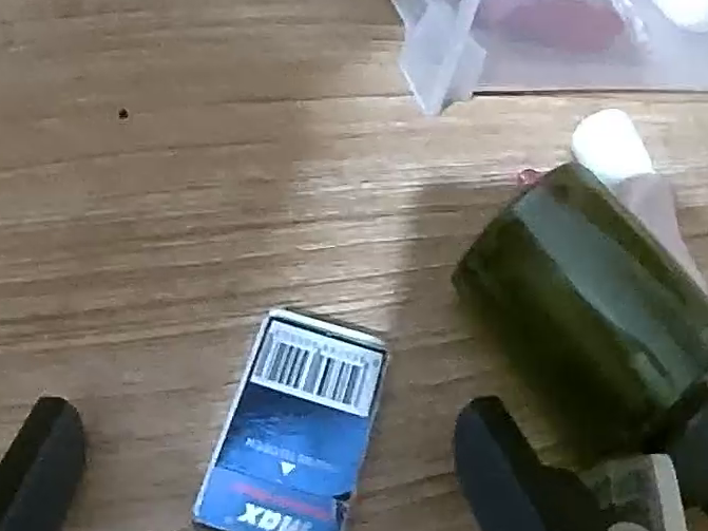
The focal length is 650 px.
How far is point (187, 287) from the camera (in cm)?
14.8
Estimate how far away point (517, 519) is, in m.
0.084
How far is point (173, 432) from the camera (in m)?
0.127
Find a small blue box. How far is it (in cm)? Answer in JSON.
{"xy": [280, 480], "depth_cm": 11.5}
